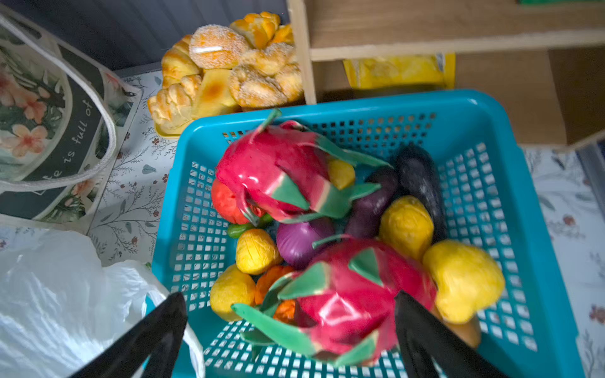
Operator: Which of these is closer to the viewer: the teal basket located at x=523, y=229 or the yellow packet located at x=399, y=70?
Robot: It looks like the teal basket is nearer.
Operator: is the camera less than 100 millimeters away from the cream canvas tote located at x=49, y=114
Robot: no
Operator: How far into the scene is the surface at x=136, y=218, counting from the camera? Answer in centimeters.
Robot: Its depth is about 37.1 centimeters.
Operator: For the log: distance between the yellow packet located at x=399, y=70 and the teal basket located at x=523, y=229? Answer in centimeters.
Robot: Roughly 23.0 centimeters in a straight line.
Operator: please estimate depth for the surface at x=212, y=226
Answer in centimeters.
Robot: Close to 28.7 centimeters.
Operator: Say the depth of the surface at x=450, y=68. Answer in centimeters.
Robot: The depth is 29.3 centimeters.
